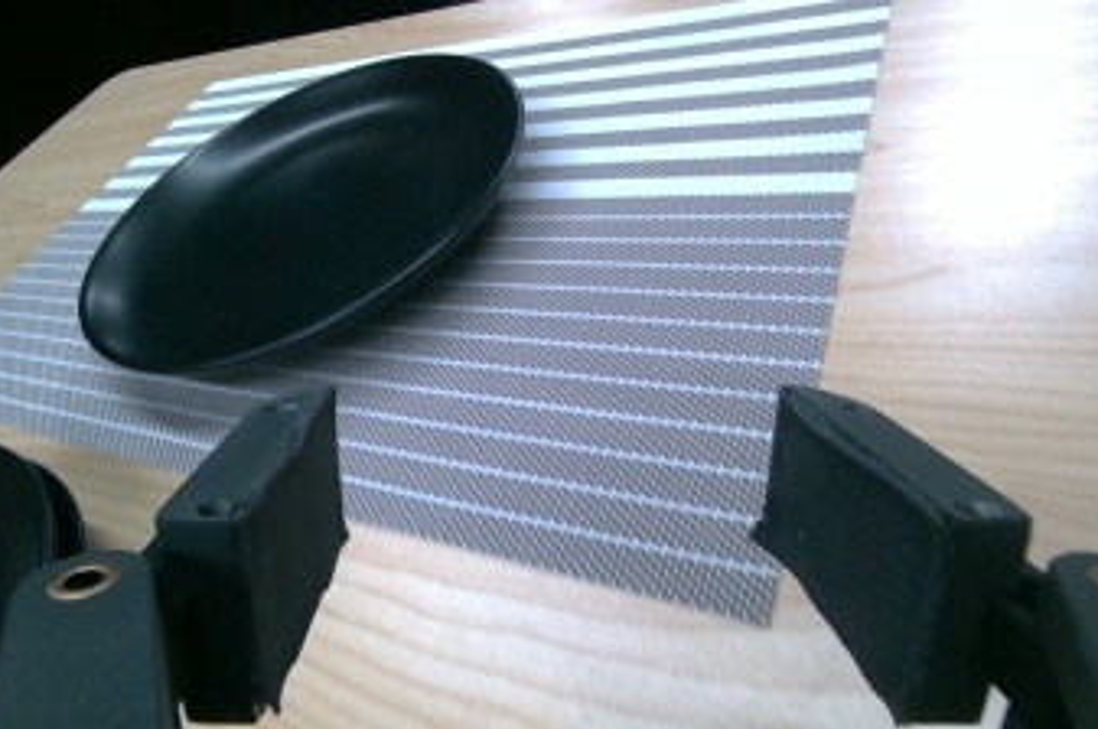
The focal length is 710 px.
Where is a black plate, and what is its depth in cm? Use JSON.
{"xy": [298, 219], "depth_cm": 33.3}
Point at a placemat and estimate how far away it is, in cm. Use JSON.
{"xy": [558, 385], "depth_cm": 22.2}
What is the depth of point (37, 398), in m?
0.32
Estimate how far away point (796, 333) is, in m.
0.20
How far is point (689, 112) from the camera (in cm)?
29.4
